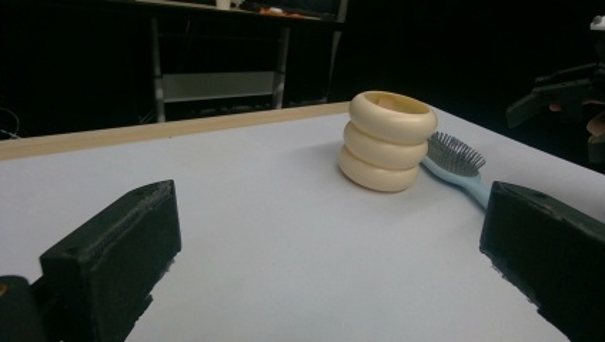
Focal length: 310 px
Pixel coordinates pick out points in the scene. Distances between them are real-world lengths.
Query: Please give distance of the spot at pixel <567, 257> from the spot at pixel <107, 40>.
Result: about 145.9 cm
Query: Can you see the holder? Return a boolean.
Result: true
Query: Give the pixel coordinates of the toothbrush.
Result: no toothbrush in view
